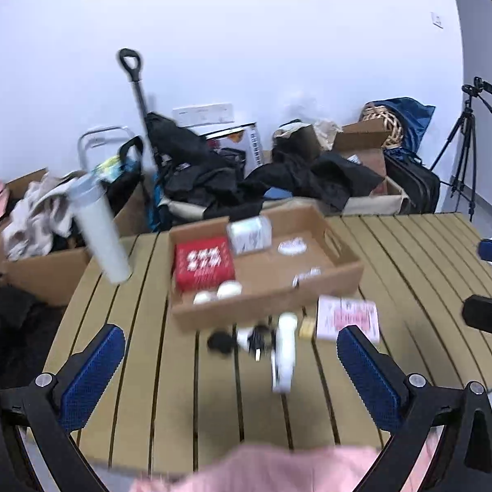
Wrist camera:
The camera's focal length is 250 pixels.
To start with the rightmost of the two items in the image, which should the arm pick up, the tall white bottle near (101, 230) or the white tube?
the white tube
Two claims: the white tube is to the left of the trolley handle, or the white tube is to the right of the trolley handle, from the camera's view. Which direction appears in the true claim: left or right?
right
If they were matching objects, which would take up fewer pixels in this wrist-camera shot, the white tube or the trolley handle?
the trolley handle
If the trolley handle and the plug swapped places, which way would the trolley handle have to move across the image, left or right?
right
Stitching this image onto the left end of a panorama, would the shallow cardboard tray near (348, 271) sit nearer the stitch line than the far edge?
yes
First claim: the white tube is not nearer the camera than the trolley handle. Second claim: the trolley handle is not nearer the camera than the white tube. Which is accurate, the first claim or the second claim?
the second claim
